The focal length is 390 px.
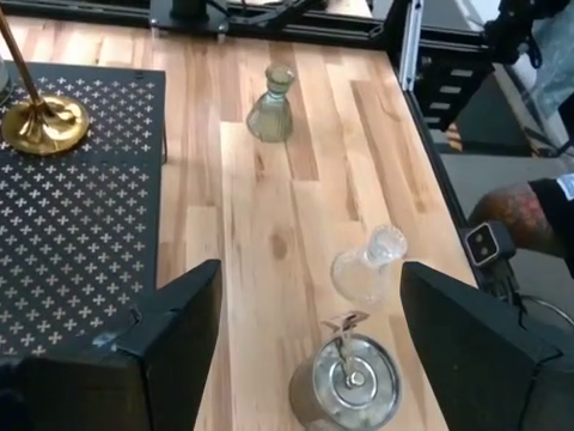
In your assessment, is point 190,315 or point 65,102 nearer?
point 190,315

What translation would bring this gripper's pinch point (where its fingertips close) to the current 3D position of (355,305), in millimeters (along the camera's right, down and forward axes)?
(71, 85, 341)

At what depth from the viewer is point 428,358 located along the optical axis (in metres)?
0.091

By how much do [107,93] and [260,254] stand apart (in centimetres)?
23.3

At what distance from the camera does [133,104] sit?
1.182ft

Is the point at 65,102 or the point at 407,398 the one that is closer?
the point at 65,102

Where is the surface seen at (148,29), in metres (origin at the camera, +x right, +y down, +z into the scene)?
(-0.232, -0.312, 0.645)

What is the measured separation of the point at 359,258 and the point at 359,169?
0.487ft

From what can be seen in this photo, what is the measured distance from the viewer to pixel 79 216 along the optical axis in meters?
0.292

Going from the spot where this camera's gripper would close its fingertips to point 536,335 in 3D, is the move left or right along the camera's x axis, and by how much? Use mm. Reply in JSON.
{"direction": "right", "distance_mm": 33}

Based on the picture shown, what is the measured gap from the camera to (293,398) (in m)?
0.370

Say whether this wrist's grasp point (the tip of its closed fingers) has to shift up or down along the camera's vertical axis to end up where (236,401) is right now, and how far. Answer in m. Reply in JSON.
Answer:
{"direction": "down", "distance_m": 0.160}

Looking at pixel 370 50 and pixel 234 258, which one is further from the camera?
pixel 370 50

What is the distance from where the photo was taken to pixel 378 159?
0.585 meters

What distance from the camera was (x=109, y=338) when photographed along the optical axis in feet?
0.211

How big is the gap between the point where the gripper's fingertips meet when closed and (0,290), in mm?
249

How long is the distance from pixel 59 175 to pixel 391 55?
0.658 m

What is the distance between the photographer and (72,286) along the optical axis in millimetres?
265

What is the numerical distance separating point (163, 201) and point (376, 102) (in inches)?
15.64

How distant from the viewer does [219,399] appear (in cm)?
36.9

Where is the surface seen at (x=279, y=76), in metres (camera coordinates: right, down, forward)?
(-0.011, -0.196, 0.545)

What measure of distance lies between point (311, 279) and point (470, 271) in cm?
21.9

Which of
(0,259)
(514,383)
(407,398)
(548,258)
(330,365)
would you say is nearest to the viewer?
(514,383)

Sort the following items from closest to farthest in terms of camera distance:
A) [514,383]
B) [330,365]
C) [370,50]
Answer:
[514,383]
[330,365]
[370,50]

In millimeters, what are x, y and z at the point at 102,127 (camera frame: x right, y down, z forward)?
(-164, -78, 341)

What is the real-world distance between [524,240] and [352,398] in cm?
34.4

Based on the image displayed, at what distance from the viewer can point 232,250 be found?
0.454m
